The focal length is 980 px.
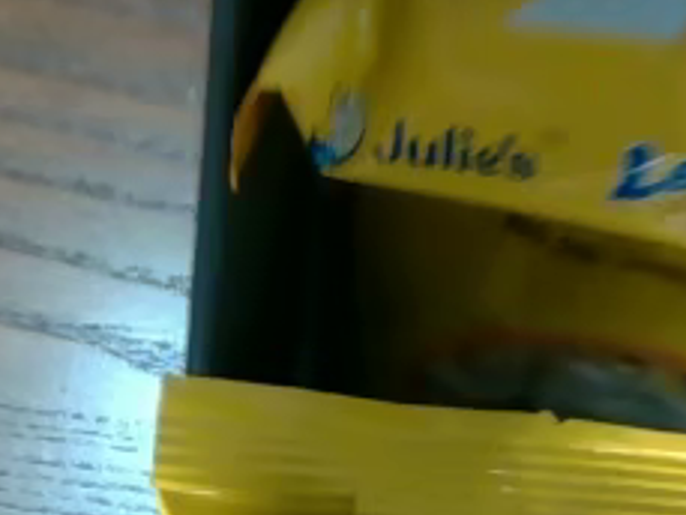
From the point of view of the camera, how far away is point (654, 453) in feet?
0.326

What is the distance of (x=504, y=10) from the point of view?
0.281 ft

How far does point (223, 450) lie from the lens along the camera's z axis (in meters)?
0.091

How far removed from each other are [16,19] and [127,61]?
0.020m

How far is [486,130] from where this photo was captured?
87 mm

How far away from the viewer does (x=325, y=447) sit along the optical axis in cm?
9.2

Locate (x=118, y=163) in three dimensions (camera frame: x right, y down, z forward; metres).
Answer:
(-0.039, -0.016, 0.170)

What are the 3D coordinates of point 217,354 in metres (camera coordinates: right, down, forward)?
(-0.012, 0.009, 0.093)

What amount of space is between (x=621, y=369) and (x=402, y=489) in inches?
1.17

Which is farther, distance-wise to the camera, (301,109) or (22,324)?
(22,324)

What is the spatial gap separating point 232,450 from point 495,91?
4.1cm

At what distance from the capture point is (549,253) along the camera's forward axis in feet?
0.378

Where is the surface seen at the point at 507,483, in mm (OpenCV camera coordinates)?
(17, 23, 98)

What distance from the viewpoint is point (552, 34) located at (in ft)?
0.278

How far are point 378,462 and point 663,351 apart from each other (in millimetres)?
35

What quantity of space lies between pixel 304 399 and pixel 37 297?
103mm

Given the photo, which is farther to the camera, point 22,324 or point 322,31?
point 22,324

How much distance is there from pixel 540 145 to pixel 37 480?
5.57 inches

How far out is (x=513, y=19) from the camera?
0.085m

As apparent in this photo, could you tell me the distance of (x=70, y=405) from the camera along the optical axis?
18.5 centimetres
